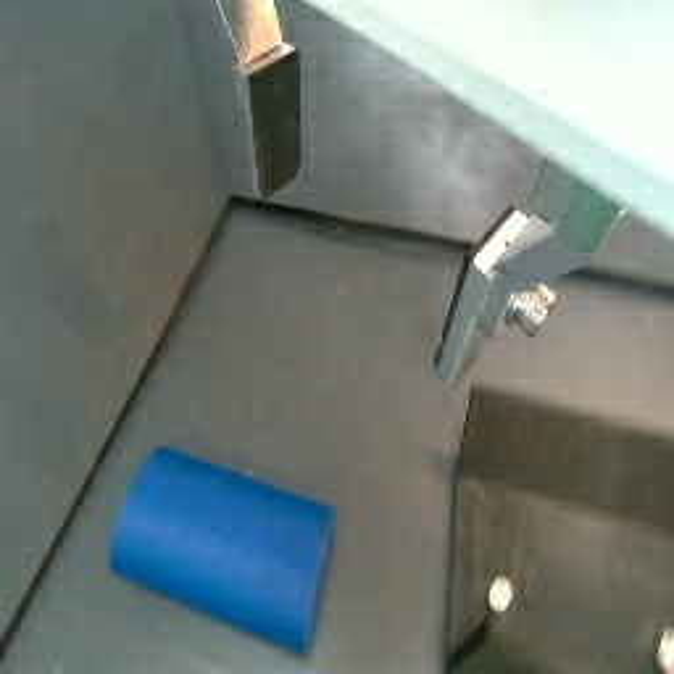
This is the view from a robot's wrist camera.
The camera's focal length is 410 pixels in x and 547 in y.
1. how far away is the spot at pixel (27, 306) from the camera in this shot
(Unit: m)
Approx. 0.229 metres
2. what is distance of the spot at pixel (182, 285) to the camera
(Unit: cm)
Approx. 30.5 centimetres
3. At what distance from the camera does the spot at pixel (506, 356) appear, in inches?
Approx. 11.1 inches
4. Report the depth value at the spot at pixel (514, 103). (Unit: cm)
Approx. 6.6 centimetres
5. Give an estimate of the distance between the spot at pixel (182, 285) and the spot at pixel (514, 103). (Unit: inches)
Approx. 10.9 inches
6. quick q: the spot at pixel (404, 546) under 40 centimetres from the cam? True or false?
True
